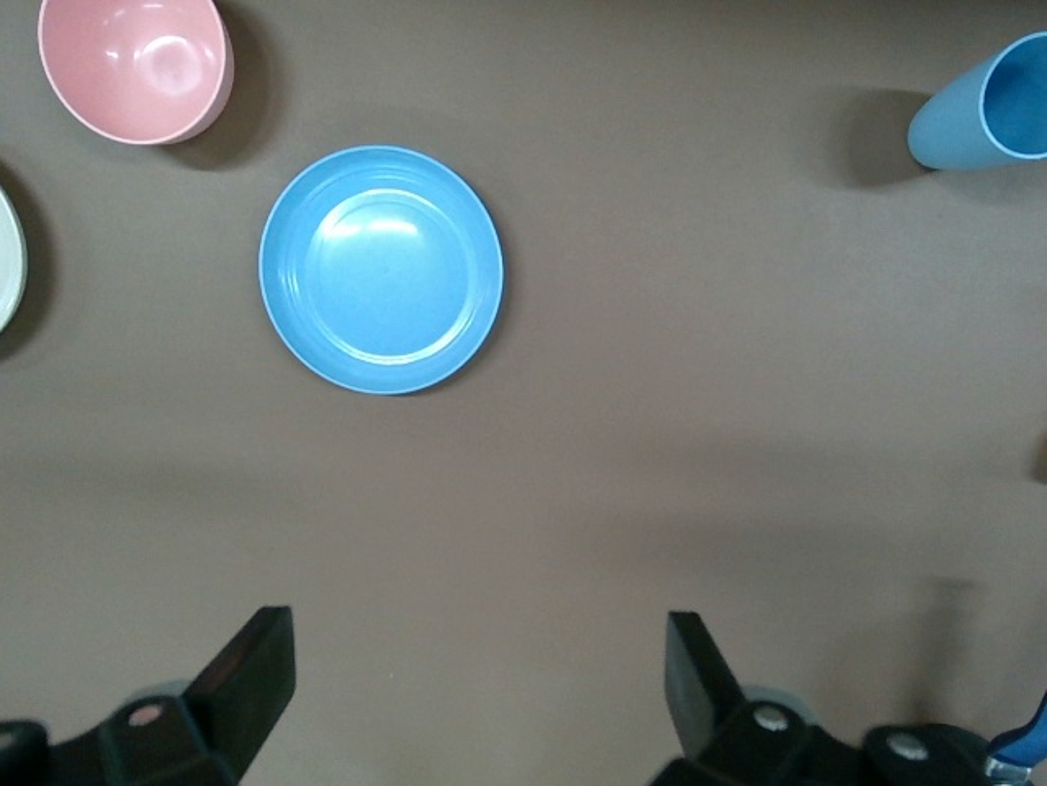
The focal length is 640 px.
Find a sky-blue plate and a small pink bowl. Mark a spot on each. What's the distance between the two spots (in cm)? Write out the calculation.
Sky-blue plate: pixel (380, 257), depth ≈ 52.8 cm
Small pink bowl: pixel (139, 69), depth ≈ 49.7 cm
Gap in the image plane ≈ 23.3 cm
Depth gap = 52.8 - 49.7 = 3.1 cm
Distance = √(gap in the image plane² + depth gap²) = √(23.3² + 3.1²) = 23.5 cm
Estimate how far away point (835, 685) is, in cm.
59.0
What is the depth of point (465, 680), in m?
0.595
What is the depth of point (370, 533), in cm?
57.2
